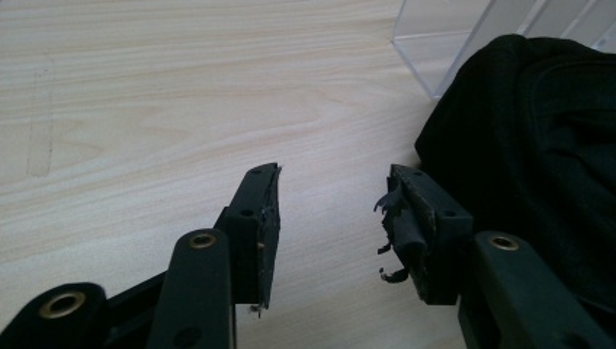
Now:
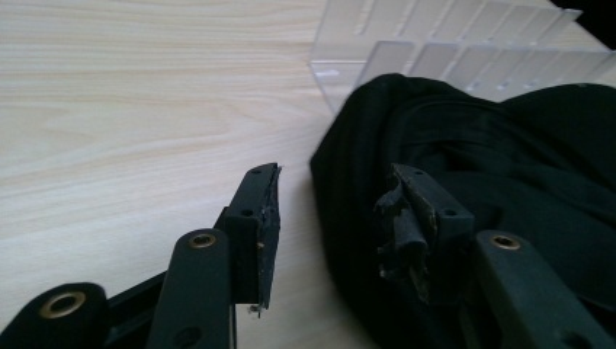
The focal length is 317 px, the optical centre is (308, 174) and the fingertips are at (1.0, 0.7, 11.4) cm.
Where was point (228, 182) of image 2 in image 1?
[326, 171]
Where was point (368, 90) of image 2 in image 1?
[493, 53]
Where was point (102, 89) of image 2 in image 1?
[190, 84]
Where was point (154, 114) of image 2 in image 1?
[242, 105]
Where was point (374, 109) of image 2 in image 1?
[506, 73]
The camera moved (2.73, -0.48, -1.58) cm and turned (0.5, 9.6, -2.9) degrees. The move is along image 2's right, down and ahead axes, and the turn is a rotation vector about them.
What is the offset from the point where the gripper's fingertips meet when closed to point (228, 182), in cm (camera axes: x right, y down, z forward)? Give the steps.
In image 1: (326, 171)
Lens distortion: small
Corrected for the turn = (326, 171) rotated by (-0.5, -9.6, 2.9) degrees = (273, 173)
Disparity in x = 273 - 228 = 45 px
Pixels from centre = 273 - 308 = -35 px
Depth = (focal length × move right - pixels from centre × move ahead) / disparity = (317 × 2.73 - (-35) × (-1.58)) / 45 = (865.41 - 55.3) / 45 = 810.11 / 45 = 18.0 cm
Right of the camera = (x - centre x) × depth / focal length = (228 - 308) × 18.0 / 317 = -4.5 cm
Down from the camera = (y - centre y) × depth / focal length = (182 - 174) × 18.0 / 317 = 0.5 cm
Offset = (right, down, depth) - fingertips = (-4.5, 0.5, 18.0) - (1.0, 0.7, 11.4) = (-5.5, -0.2, 6.6) cm
Would closing now pinch that exact spot? no
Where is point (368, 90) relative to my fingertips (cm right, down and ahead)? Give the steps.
In image 1: (493, 53)
Lens distortion: small
Corrected for the turn = (493, 53) rotated by (-0.5, -9.6, 2.9) degrees = (432, 73)
Disparity in x = 432 - 368 = 64 px
Pixels from centre = 432 - 308 = 124 px
Depth = (focal length × move right - pixels from centre × move ahead) / disparity = (317 × 2.73 - 124 × (-1.58)) / 64 = (865.41 - (-195.92)) / 64 = 1061.33 / 64 = 16.6 cm
Right of the camera = (x - centre x) × depth / focal length = (368 - 308) × 16.6 / 317 = 3.1 cm
Down from the camera = (y - centre y) × depth / focal length = (90 - 174) × 16.6 / 317 = -4.4 cm
Offset = (right, down, depth) - fingertips = (3.1, -4.4, 16.6) - (1.0, 0.7, 11.4) = (2.1, -5.1, 5.2) cm
Would closing now pinch that exact spot? no
